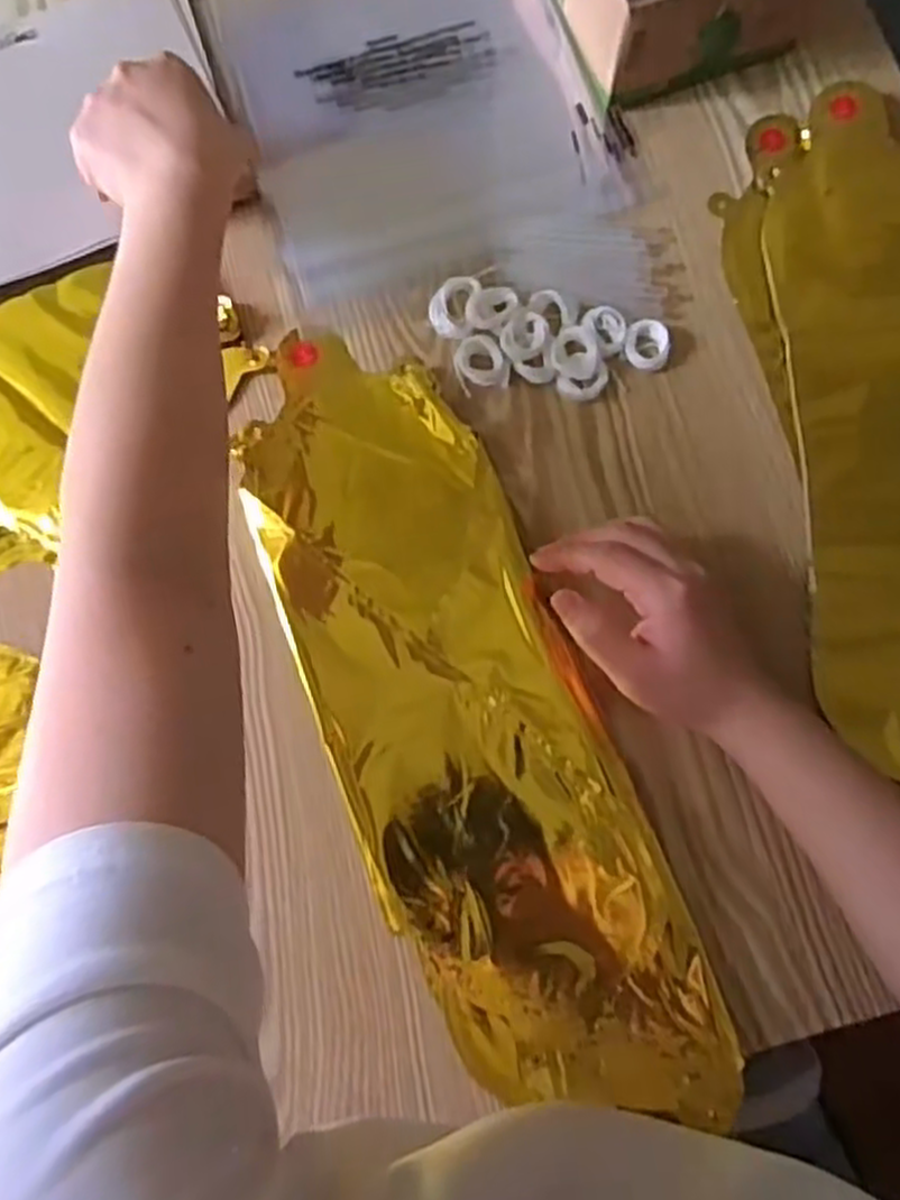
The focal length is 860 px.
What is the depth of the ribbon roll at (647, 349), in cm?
47.5
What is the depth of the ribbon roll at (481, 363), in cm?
47.5
